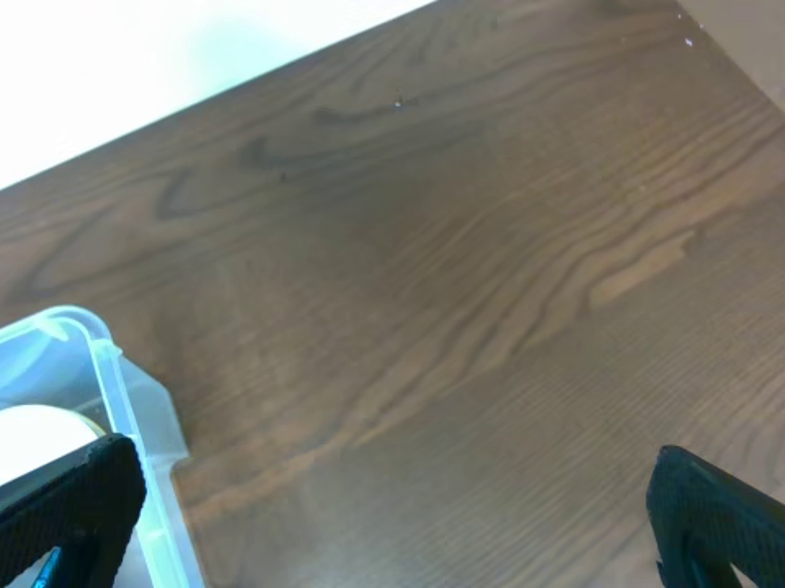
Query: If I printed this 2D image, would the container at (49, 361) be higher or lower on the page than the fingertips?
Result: The container at (49, 361) is higher in the 2D image.
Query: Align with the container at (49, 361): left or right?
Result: Left!
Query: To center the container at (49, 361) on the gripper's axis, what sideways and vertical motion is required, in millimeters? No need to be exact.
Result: Shift 209 mm to the left and 103 mm down.
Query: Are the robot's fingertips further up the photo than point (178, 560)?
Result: Yes.
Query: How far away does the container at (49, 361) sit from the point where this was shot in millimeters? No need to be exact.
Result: The depth is 324 mm.
